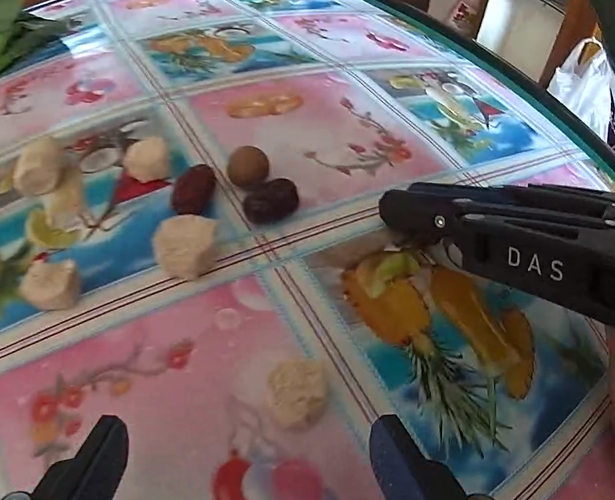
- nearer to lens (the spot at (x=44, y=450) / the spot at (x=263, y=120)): spot at (x=44, y=450)
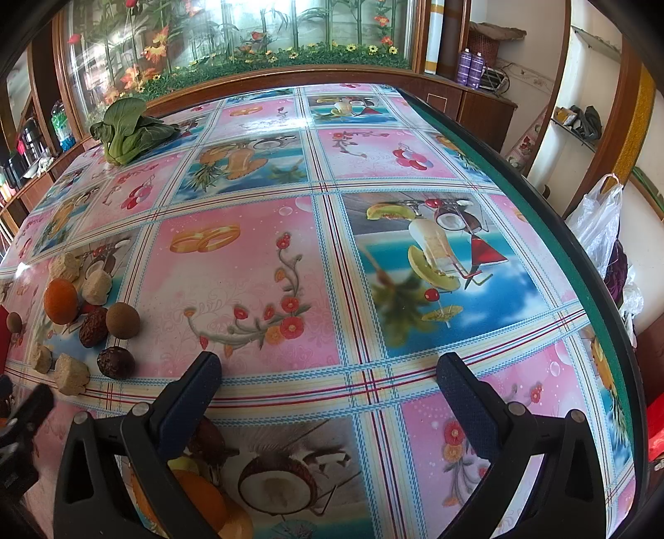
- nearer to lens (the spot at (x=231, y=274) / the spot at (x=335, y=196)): spot at (x=231, y=274)
